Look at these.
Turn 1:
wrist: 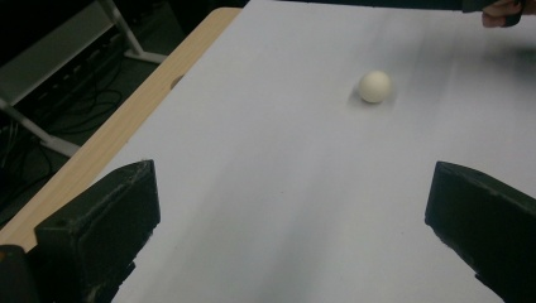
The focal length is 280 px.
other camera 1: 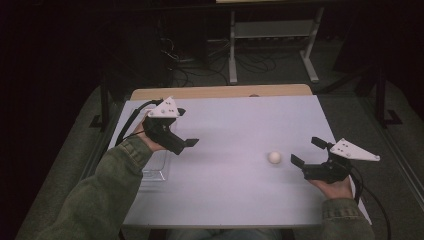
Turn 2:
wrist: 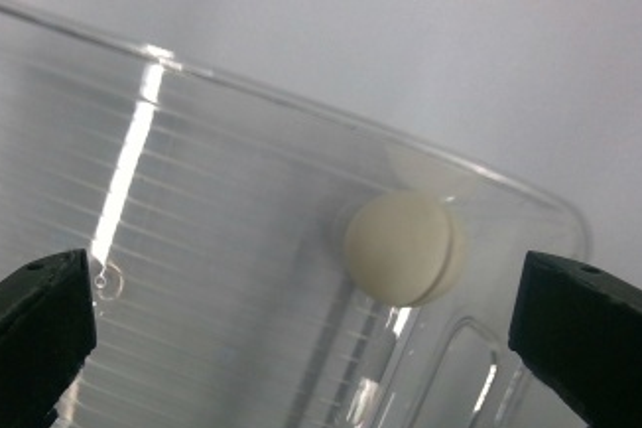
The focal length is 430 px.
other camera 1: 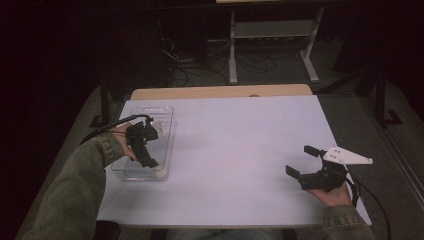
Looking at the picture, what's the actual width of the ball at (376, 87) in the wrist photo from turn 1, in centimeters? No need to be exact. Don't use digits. four centimetres
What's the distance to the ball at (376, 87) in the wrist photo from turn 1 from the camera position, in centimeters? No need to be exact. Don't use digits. thirty-three centimetres
